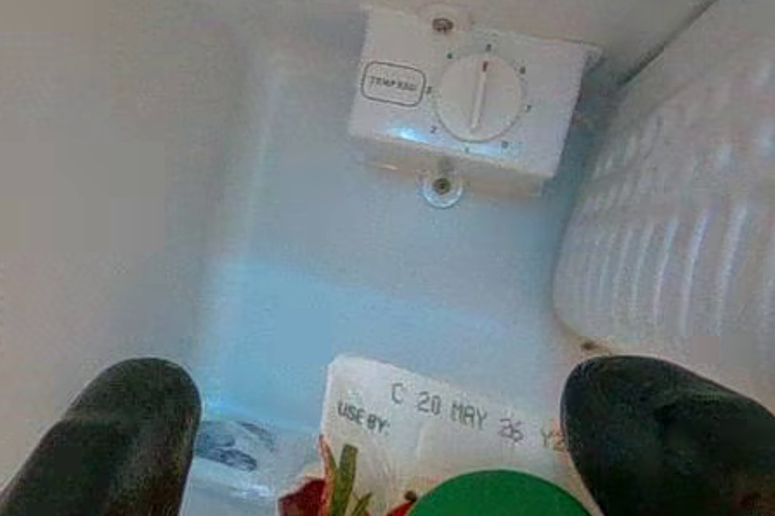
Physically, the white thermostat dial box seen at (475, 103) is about 7.6 cm in length.
